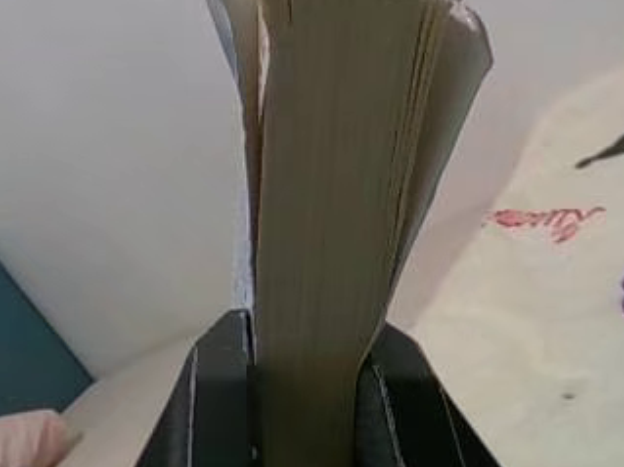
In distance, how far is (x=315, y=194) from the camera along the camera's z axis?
0.081m

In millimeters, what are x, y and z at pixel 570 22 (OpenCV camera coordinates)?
(280, -232, 897)

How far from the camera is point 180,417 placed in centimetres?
7.8

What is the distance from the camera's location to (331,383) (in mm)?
87

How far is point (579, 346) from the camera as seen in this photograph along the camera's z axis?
1.665ft

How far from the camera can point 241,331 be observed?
0.291 ft

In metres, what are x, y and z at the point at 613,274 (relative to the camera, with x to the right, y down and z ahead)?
(0.210, 0.029, 0.579)

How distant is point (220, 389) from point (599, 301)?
0.511m

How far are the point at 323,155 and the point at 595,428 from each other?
378 millimetres

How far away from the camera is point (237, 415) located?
0.077 metres

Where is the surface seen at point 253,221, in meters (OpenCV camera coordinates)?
(-0.006, -0.001, 0.082)

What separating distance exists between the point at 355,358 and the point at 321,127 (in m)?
0.025

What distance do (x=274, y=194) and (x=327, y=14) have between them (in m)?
0.018

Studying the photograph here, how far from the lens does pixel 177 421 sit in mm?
78

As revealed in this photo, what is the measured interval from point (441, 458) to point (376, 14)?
1.69 inches

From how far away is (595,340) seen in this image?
50.3 centimetres

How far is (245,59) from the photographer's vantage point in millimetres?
79
